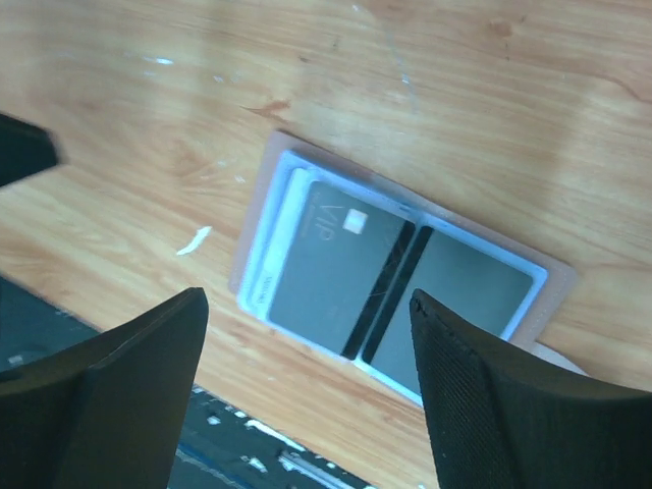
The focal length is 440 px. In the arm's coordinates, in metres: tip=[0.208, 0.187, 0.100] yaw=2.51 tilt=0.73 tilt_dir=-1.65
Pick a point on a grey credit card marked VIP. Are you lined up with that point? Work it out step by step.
Grey credit card marked VIP: pixel (347, 233)
Where the gripper would land if lowered vertically: (371, 248)
Error right in the image ≈ -0.012 m
Error up in the image ≈ 0.006 m
Image right, in the arm's axes = (cos(yaw), sin(yaw)) = (cos(2.51), sin(2.51)) = (-0.807, 0.590)
Image up, in the arm's axes = (-sin(yaw), cos(yaw)) = (-0.590, -0.807)
Move = error right × image right + error up × image up = -0.012 × (-0.807, 0.590) + 0.006 × (-0.590, -0.807) = (0.006, -0.012) m
Goal = tip + move = (0.208, 0.187) + (0.006, -0.012) = (0.214, 0.175) m
Distance to move = √(0.006² + (-0.012)²) = 0.013 m
Lined up (within 0.02 m)? 0.013 < 0.02, so yes
